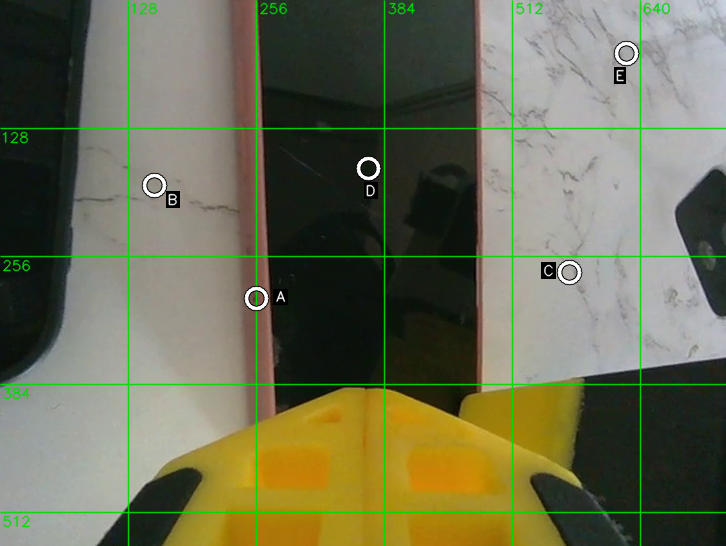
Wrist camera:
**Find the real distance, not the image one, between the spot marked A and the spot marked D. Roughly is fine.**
4 centimetres

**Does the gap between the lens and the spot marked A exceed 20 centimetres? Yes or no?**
no

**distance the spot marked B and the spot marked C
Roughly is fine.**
16 centimetres

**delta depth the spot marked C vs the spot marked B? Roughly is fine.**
10 centimetres

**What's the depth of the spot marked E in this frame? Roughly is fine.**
23 centimetres

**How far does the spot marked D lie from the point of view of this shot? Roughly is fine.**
13 centimetres

